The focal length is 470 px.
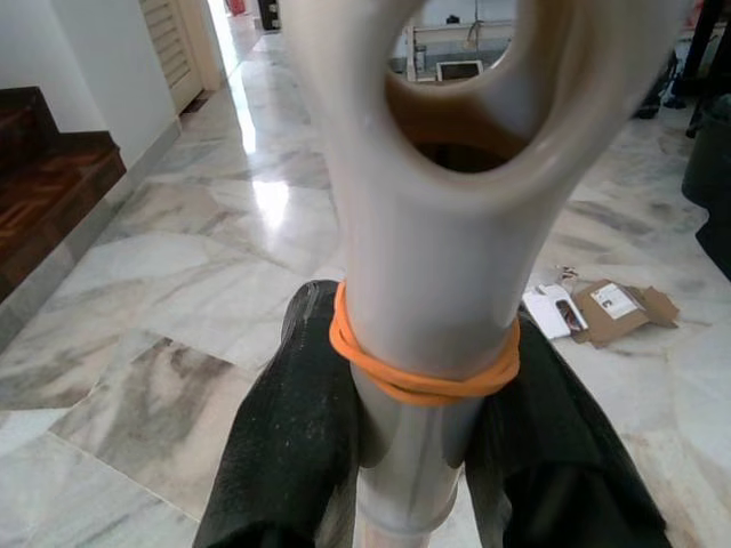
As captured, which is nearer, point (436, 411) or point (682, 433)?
point (436, 411)

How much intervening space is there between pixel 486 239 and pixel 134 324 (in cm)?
134.3

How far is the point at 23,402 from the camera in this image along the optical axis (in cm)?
105.7

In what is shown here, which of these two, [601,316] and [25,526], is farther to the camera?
[601,316]

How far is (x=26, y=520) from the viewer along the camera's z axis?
855mm

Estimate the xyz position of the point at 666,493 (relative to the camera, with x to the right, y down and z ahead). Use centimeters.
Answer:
(51.8, 39.0, 81.7)

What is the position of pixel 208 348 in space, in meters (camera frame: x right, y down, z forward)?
(-0.401, 0.190, 1.146)

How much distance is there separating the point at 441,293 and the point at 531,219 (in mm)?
16

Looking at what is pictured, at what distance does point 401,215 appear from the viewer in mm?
63

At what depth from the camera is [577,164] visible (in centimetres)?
6.2

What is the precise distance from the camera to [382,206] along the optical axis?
63mm

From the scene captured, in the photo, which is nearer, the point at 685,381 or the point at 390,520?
the point at 390,520

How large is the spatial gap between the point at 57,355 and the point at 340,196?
1367 millimetres

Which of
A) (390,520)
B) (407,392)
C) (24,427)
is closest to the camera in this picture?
(407,392)

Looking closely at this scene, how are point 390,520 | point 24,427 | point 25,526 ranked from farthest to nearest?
point 24,427 > point 25,526 > point 390,520

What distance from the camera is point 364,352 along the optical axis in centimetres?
6.0

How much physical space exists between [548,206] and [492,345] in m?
0.021

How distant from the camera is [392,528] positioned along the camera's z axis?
0.091m

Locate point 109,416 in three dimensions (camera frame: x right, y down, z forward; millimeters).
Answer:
(-573, 316, 1012)

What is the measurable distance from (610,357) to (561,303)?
160 millimetres

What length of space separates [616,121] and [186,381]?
1141 millimetres

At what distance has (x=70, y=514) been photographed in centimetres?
85.7

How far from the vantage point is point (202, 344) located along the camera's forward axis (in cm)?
116.2
